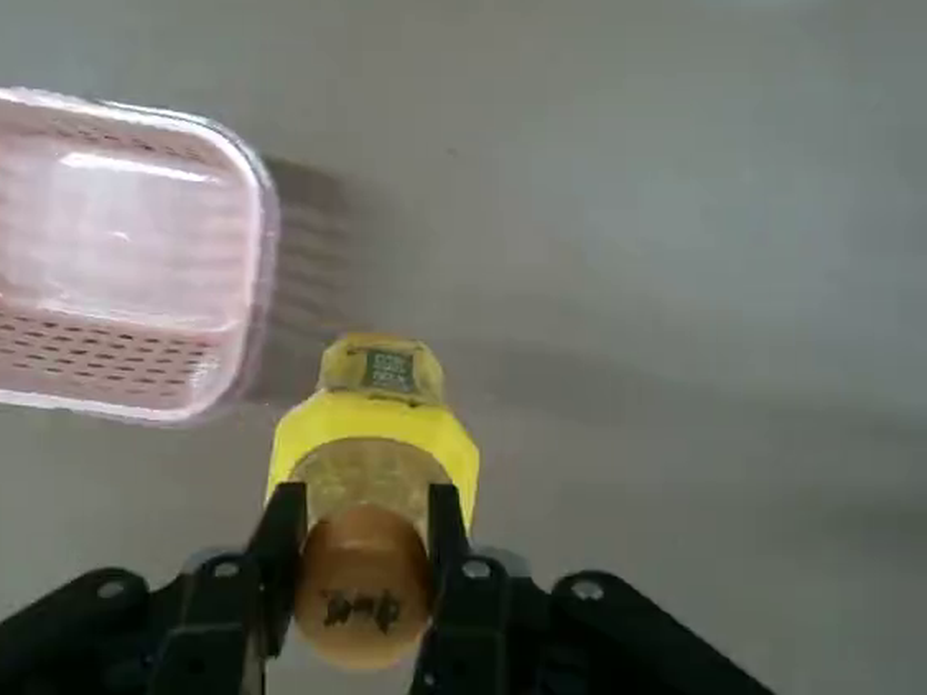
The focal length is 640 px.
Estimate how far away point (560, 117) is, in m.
0.579
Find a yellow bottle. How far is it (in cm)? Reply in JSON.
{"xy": [376, 435], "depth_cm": 18.0}
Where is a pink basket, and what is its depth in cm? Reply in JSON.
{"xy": [73, 249], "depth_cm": 55.6}
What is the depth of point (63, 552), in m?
0.604
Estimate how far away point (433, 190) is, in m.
0.579
